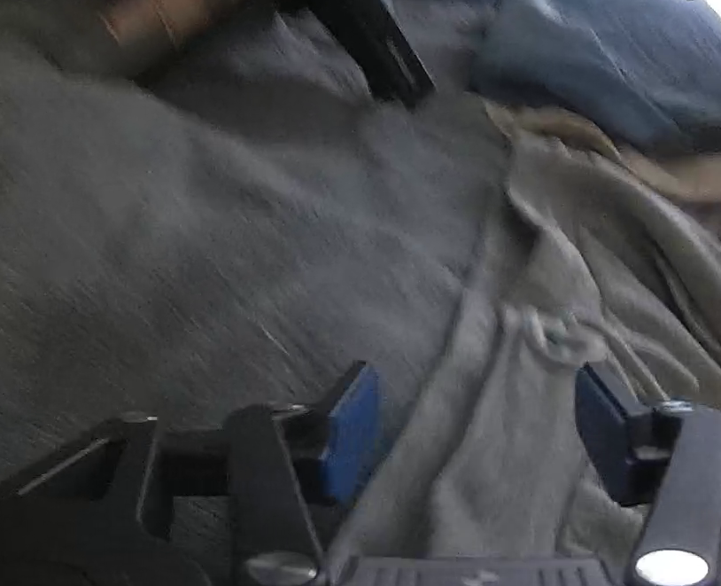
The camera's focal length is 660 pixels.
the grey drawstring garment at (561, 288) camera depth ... 11.1 in.
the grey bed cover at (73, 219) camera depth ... 6.7 in.
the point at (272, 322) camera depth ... 7.3 in.
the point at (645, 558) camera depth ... 2.4 in.
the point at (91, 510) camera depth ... 2.9 in.
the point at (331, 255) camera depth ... 8.6 in.
